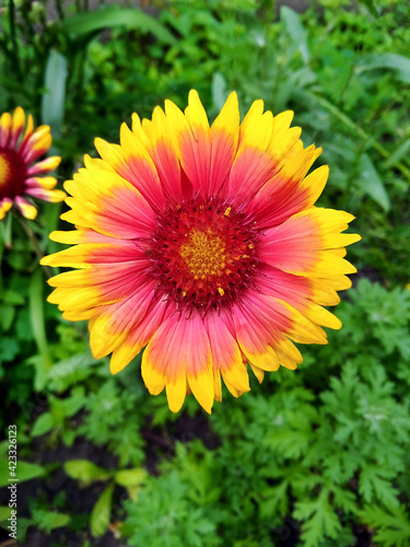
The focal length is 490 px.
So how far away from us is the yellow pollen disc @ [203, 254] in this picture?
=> 0.121 metres
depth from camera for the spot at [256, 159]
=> 0.115 metres
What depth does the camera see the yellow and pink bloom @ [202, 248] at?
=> 0.121 metres
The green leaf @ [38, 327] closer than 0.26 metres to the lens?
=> yes
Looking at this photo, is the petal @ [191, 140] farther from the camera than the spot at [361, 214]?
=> no
